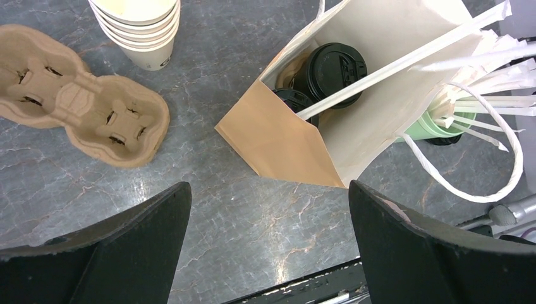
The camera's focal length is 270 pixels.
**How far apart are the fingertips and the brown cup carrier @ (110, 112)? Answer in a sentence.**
From the end effector fingertips to the brown cup carrier @ (110, 112) it is 32.1 cm.

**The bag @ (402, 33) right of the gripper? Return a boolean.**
True

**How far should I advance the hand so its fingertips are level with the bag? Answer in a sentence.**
The gripper's remaining advance to be level with the bag is 22.3 cm.

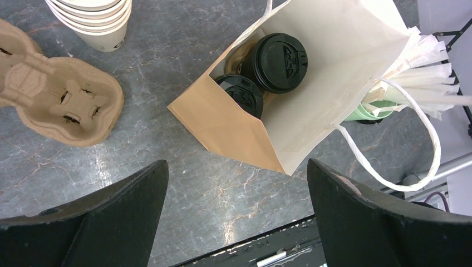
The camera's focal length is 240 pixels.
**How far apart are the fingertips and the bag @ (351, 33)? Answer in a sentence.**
From the end effector fingertips to the bag it is 24.9 cm.

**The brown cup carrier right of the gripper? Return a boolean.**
False

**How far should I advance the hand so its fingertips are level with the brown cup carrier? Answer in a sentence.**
The gripper's remaining advance to be level with the brown cup carrier is 17.8 cm.

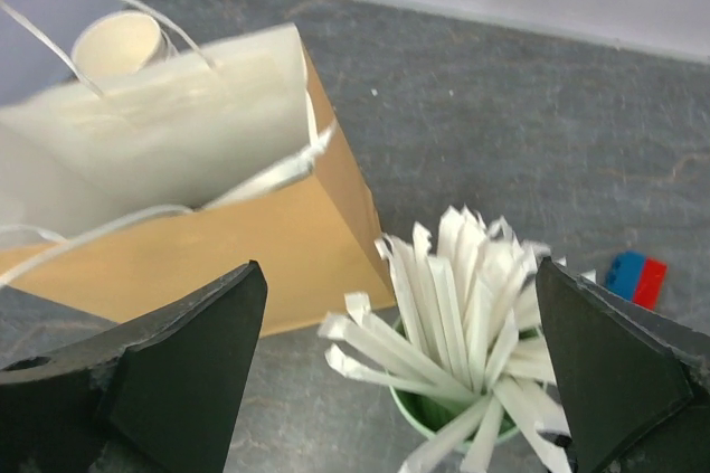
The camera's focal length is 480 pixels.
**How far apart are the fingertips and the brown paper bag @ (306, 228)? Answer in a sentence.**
From the end effector fingertips to the brown paper bag it is 16.2 cm.

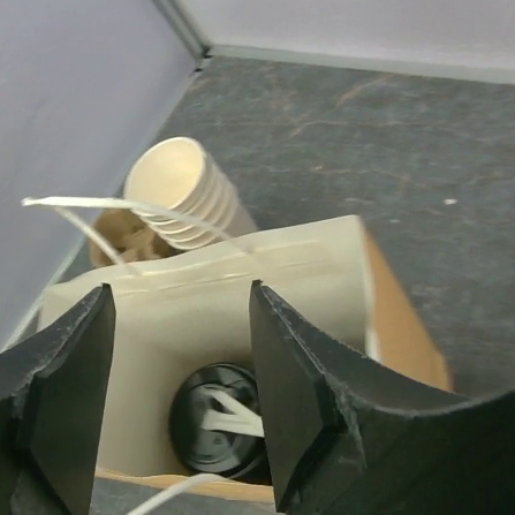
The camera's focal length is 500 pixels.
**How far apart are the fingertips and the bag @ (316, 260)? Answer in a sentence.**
From the end effector fingertips to the bag @ (316, 260) it is 14.2 cm.

